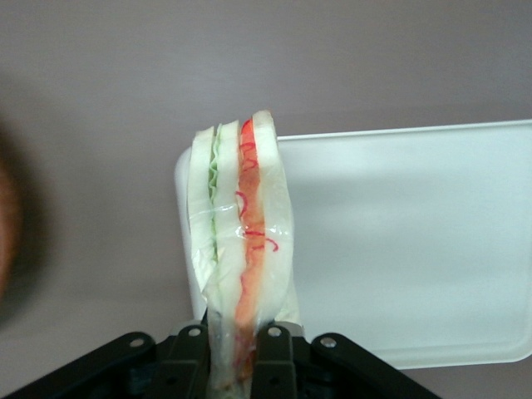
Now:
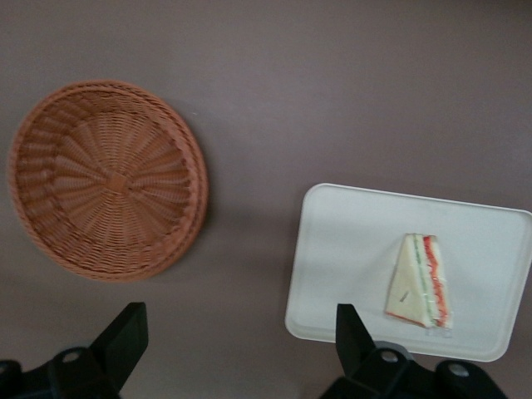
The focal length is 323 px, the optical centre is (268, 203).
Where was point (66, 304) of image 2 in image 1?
out of view
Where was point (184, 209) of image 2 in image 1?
out of view
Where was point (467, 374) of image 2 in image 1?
on the gripper
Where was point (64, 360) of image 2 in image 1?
on the gripper
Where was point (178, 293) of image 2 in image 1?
[41, 351]
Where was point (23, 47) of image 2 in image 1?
out of view
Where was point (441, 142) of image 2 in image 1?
[380, 36]
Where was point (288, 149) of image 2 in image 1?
[136, 101]
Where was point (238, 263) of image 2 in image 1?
[112, 291]
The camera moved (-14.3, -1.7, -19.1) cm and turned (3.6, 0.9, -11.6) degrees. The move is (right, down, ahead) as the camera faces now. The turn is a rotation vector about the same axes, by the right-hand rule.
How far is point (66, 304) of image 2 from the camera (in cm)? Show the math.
Match in image 1: out of view, so can't triangulate
Depth ≈ 55.0 cm
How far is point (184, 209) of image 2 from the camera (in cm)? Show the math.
Match in image 1: out of view, so can't triangulate
Depth ≈ 50.1 cm
